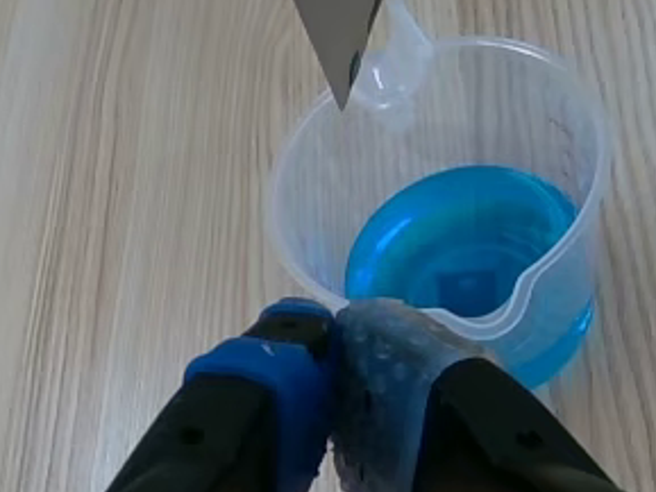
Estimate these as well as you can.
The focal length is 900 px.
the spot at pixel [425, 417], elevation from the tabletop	182 millimeters
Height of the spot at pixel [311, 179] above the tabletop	74 millimeters
